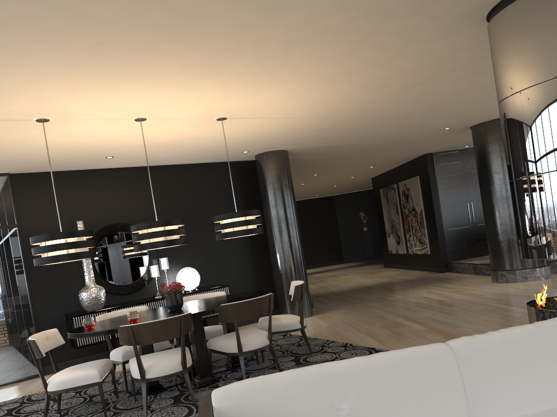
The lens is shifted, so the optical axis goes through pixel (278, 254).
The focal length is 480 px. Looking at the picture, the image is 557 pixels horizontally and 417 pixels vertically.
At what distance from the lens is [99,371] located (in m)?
4.21

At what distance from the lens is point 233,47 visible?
3458 millimetres

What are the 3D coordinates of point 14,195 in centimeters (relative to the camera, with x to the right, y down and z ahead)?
(-350, -78, 638)

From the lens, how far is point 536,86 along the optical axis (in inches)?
127

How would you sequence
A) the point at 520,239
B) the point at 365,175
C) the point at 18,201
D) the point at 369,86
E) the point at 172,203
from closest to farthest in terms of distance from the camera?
the point at 520,239, the point at 369,86, the point at 18,201, the point at 172,203, the point at 365,175

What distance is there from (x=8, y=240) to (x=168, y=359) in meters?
3.50

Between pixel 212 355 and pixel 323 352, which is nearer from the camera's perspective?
pixel 323 352

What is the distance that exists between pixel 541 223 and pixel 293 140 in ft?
14.2

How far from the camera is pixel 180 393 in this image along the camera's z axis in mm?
4542

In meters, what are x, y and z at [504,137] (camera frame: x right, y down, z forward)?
(1.70, -0.88, 3.61)

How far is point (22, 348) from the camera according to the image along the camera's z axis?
6.33m

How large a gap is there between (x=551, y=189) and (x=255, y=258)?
5407 mm

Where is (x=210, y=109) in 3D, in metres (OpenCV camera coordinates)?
(-0.69, -1.48, 4.89)

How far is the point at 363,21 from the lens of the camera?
3.36 metres

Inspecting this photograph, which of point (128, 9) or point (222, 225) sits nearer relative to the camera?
point (128, 9)

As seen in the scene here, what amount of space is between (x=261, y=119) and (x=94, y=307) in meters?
3.28

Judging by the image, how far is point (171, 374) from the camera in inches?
162

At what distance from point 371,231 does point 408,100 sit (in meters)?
13.2

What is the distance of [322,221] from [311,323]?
12.0m

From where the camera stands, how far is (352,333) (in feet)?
19.9

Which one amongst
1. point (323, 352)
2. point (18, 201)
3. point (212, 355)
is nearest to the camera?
point (323, 352)

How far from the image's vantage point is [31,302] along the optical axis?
21.0 ft

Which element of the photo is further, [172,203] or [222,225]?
[172,203]
